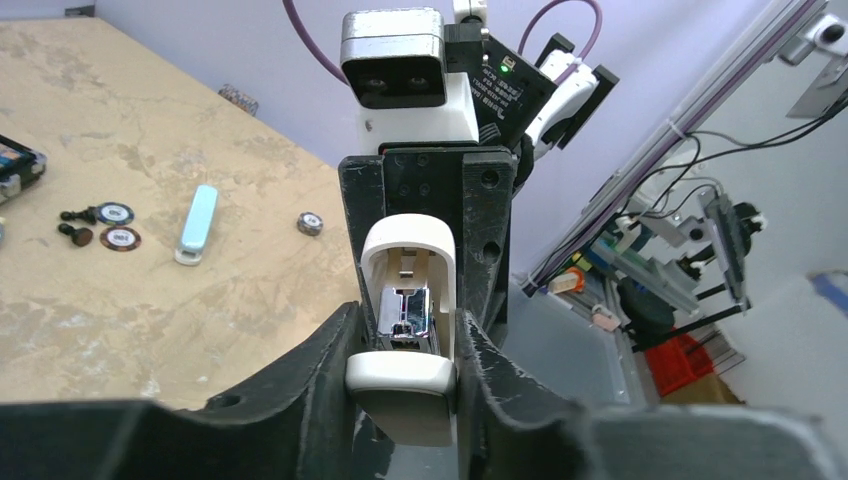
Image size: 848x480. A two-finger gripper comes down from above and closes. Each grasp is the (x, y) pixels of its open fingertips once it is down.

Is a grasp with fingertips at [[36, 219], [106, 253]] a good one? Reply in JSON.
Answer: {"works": true}

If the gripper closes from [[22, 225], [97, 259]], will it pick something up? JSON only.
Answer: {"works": false, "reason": "slips"}

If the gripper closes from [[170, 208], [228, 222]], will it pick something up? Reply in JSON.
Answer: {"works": true}

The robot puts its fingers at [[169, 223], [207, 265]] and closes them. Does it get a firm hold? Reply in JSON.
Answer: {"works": true}

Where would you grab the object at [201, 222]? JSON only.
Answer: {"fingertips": [[176, 223], [215, 233]]}

